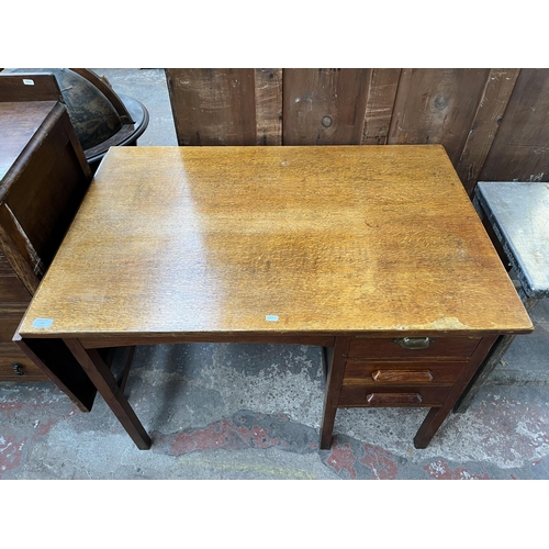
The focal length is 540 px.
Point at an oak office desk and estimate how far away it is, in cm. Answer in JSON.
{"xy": [278, 272], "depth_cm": 129.2}
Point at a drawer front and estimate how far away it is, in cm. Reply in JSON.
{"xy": [413, 347], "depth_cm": 124.9}
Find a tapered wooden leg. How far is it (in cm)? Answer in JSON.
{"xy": [110, 391], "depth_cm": 142.3}
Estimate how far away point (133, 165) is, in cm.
158.7
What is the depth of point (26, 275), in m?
1.356
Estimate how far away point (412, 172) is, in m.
1.548
